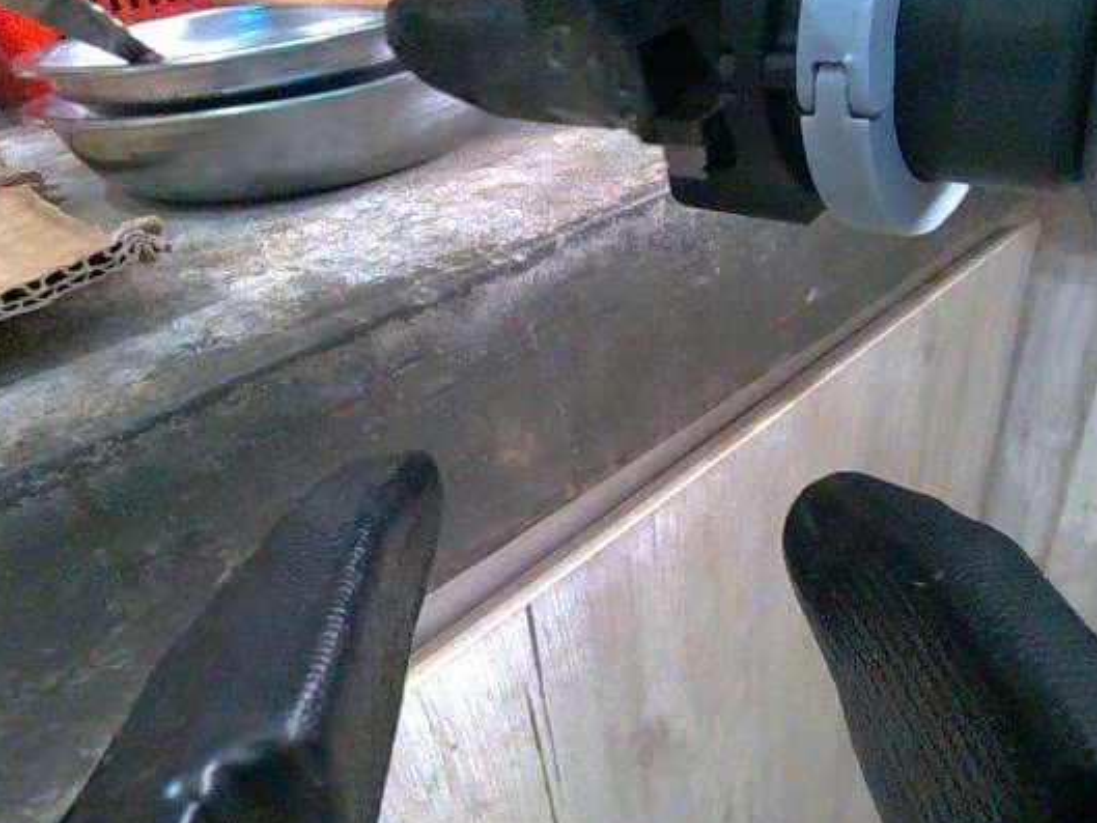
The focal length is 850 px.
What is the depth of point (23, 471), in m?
0.136
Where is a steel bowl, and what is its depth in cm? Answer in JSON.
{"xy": [316, 142], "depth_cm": 22.5}
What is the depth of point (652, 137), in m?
0.122
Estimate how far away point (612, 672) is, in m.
0.274
